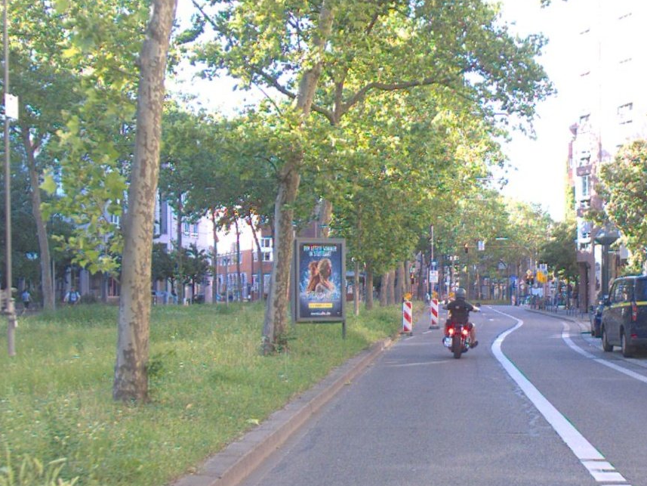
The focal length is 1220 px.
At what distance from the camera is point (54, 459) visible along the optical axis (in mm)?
8304

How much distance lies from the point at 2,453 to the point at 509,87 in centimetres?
2585

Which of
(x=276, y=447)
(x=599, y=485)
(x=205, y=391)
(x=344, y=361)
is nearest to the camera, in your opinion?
(x=599, y=485)

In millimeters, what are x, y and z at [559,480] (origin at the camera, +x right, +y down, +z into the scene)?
(1902, 1828, 9674)

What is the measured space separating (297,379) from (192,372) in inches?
60.6

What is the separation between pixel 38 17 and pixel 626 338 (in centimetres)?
2183

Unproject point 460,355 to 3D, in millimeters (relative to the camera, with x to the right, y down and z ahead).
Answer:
(3111, 2455, 27707)

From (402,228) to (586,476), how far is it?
36906 millimetres

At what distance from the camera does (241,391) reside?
574 inches

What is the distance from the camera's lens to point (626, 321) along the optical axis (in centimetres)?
2938

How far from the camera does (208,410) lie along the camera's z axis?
12.7 metres

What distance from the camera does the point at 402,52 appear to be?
35495mm

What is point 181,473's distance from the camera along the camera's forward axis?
908 cm

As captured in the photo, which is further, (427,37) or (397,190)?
(397,190)

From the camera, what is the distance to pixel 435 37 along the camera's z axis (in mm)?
32489

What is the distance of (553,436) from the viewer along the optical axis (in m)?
12.7

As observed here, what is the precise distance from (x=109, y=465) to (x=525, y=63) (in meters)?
26.1

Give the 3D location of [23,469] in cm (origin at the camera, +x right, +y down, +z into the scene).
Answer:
(-191, 139, 806)

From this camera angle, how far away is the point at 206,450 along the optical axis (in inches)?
392

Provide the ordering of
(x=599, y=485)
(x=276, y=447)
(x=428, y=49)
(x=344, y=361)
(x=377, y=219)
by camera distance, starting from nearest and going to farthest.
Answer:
1. (x=599, y=485)
2. (x=276, y=447)
3. (x=344, y=361)
4. (x=428, y=49)
5. (x=377, y=219)

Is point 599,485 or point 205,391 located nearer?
point 599,485

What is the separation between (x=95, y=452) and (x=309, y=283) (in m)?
21.6

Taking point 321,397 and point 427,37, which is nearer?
point 321,397
